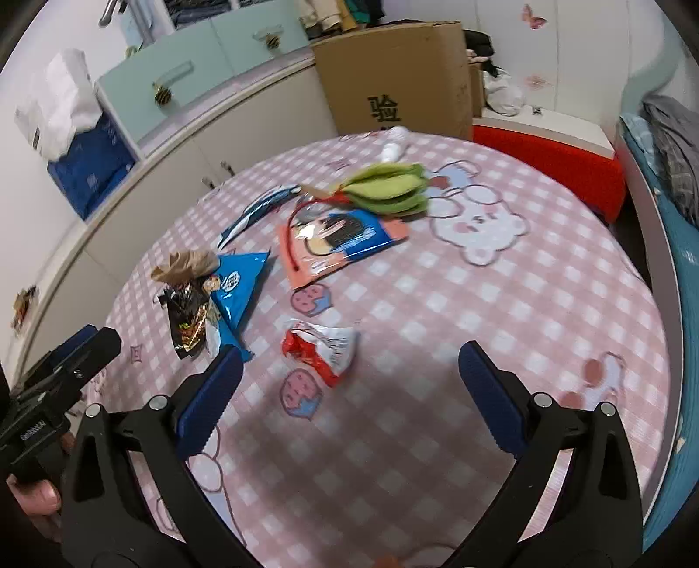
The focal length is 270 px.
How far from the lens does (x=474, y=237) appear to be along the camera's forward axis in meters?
0.18

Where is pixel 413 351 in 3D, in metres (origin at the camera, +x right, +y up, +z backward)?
(0.035, -0.046, -0.144)

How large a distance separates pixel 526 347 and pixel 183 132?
75.0 centimetres

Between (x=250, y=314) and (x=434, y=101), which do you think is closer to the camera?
(x=250, y=314)

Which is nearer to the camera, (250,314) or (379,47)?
(250,314)

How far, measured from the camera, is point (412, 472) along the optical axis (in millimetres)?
103

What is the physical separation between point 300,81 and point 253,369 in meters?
0.89

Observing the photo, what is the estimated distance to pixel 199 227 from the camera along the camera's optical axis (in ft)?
0.97

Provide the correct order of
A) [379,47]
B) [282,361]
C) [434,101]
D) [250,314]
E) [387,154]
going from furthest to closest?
1. [434,101]
2. [379,47]
3. [387,154]
4. [250,314]
5. [282,361]

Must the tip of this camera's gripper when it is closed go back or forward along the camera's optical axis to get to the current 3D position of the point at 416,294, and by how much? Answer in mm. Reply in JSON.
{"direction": "forward", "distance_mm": 37}

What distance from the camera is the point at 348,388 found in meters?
0.14

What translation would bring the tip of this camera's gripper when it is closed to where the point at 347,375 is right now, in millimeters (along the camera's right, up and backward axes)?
(-3, -24, -16)

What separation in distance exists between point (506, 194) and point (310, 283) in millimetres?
179

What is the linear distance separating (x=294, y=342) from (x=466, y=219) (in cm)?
15.2

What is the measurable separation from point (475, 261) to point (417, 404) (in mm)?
100

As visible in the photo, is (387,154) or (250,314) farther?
(387,154)

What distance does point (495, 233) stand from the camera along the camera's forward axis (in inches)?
6.97

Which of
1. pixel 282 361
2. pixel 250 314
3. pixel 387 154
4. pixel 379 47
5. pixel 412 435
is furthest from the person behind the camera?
pixel 379 47

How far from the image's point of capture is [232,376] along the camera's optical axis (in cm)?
9.6

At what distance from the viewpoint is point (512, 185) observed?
0.20 metres

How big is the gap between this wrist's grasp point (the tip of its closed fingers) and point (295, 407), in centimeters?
5.6

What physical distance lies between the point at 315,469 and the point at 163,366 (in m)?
0.16

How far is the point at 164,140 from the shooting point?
21.46 inches

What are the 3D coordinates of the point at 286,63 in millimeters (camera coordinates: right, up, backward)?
(-233, 745, -746)

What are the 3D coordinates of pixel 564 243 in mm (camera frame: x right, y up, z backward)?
(158, 19, -154)

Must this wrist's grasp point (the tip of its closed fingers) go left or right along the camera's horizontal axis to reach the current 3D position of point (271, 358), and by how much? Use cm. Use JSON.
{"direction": "left", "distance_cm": 5.3}

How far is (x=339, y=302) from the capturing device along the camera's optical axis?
0.18m
